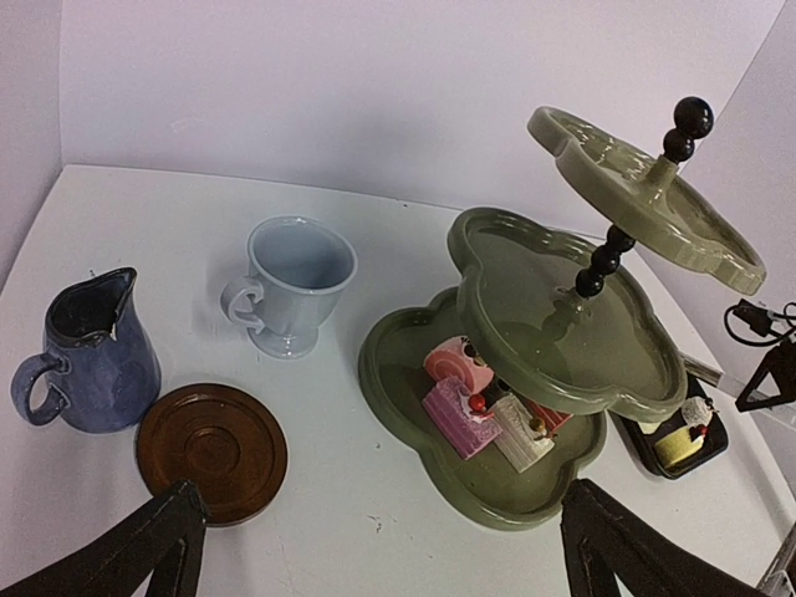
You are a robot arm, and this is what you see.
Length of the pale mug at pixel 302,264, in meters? 0.116 metres.
